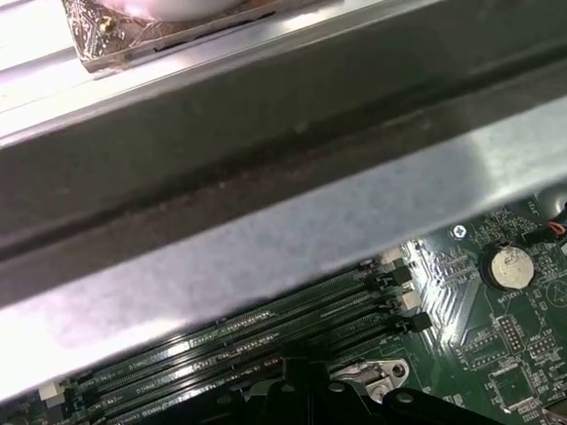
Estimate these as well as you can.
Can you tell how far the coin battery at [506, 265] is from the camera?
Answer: 7.0 in.
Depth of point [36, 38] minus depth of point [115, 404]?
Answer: 2.4 in.
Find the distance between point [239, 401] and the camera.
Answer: 4.1 in.
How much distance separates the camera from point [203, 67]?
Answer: 8.9 in.
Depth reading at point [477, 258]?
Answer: 7.2 in.
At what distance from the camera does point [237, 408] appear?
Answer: 4.0 in.
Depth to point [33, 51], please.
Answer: 8.8 in.
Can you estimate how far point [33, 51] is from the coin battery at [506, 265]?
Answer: 11.1 in.
